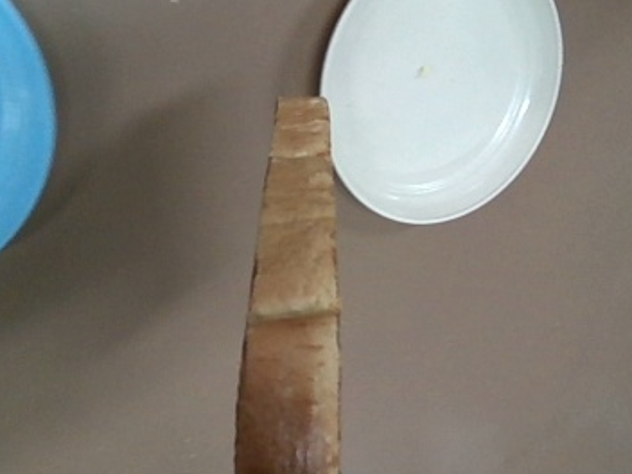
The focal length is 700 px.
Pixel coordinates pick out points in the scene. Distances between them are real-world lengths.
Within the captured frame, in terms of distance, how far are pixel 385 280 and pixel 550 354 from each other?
227mm

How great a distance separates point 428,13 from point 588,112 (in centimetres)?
19.3

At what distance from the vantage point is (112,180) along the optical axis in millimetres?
413

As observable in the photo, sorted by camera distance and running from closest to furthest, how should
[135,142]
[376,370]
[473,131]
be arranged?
[135,142]
[473,131]
[376,370]

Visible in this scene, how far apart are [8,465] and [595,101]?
0.513 m

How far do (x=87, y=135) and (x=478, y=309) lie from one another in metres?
0.356

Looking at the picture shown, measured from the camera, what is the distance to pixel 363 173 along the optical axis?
47.2 centimetres

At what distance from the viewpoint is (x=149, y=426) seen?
1.604ft

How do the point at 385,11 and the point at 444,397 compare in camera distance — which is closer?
the point at 385,11

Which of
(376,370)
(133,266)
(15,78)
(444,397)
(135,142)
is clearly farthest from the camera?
(444,397)

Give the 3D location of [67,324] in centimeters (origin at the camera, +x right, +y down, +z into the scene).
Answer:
(-15.3, 5.3, 43.4)

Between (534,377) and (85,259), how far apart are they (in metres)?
0.441

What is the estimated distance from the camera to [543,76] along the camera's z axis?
50.5 centimetres

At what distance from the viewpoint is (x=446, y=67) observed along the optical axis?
47.7 centimetres

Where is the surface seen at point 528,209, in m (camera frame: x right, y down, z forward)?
(0.178, -0.023, 0.578)

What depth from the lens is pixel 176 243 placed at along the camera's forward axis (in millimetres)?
446

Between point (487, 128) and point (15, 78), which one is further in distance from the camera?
point (487, 128)

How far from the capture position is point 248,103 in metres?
0.432

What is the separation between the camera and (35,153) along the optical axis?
1.212ft

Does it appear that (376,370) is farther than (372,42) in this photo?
Yes

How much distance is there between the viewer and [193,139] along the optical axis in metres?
0.425

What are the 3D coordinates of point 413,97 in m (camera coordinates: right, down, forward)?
(0.068, -0.096, 0.476)

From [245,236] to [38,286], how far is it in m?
0.131
